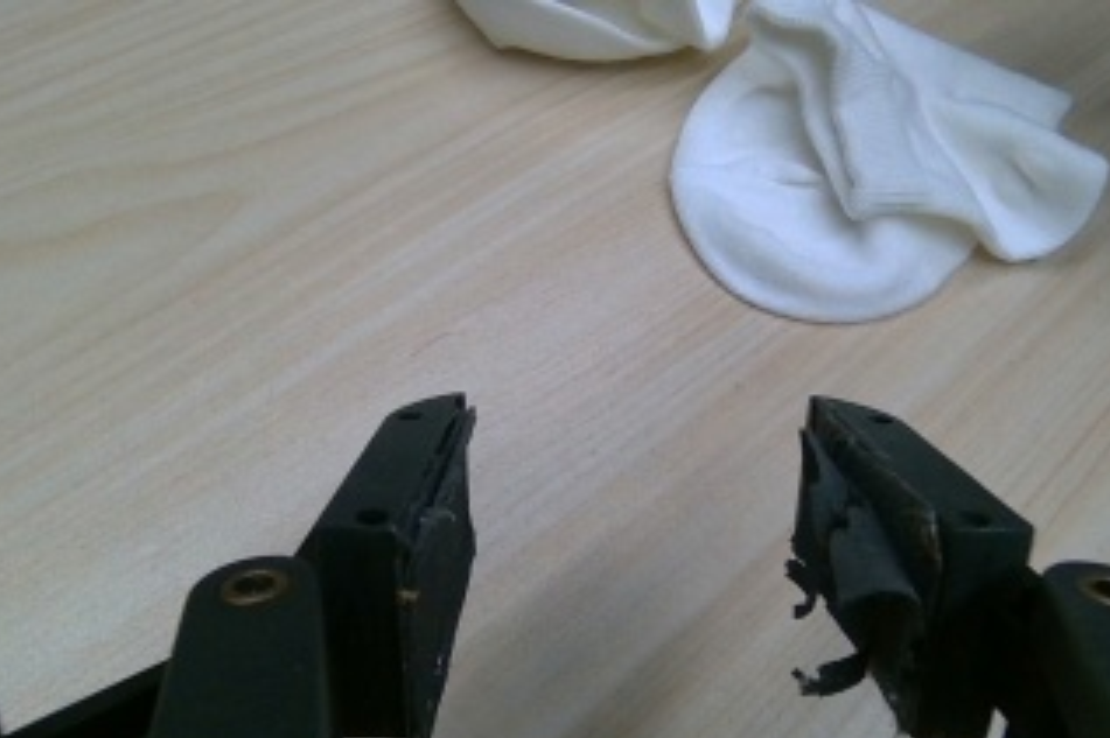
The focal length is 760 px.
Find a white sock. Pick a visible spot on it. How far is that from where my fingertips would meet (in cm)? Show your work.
Where the fingertips would meet: at (639, 470), depth ~ 11.4 cm
White sock: at (877, 152), depth ~ 17.0 cm
Ahead = object depth - fingertip depth = 17.0 - 11.4 = 5.6 cm
Right of the fingertips ~ 5.8 cm
Down from the fingertips ~ -6.8 cm
Straight-line distance = sqrt(ahead**2 + right**2 + down**2) = sqrt(5.6**2 + 5.8**2 + (-6.8)**2) = 10.5 cm
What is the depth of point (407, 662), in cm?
7.3
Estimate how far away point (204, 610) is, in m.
0.065
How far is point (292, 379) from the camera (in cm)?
14.5
